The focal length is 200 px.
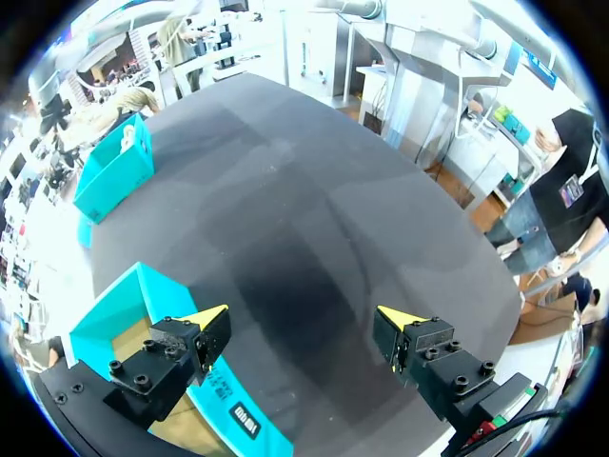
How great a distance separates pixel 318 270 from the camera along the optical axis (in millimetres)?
355

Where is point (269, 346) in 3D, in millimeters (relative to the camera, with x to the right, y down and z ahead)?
(-54, 187, 294)

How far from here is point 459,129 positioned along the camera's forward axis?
0.747m

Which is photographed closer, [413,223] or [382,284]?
[382,284]

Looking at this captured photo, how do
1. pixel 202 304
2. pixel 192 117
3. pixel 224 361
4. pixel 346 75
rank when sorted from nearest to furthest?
pixel 224 361 < pixel 202 304 < pixel 192 117 < pixel 346 75

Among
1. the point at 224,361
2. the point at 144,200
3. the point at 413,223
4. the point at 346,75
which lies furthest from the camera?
the point at 346,75

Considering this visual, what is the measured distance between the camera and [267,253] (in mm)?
371

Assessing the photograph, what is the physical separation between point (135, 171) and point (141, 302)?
1.372 ft

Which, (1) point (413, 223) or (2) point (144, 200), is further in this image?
(2) point (144, 200)

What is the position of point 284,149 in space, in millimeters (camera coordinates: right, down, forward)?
(-50, -227, 510)

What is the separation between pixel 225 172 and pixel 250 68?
3.707 m

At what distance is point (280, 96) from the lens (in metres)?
0.684

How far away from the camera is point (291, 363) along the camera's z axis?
28.0 centimetres

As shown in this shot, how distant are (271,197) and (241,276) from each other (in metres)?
0.183

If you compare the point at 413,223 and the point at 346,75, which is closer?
the point at 413,223

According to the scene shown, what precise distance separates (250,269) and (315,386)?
23.7 centimetres

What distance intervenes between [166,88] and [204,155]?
3924 millimetres

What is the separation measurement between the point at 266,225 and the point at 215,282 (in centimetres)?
15.2

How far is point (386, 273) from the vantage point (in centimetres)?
34.9

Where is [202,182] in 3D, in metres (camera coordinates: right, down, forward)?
(-0.259, -0.132, 0.464)

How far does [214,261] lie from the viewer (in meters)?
0.365

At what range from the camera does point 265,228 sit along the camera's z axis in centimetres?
39.6

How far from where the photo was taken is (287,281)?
0.347 m
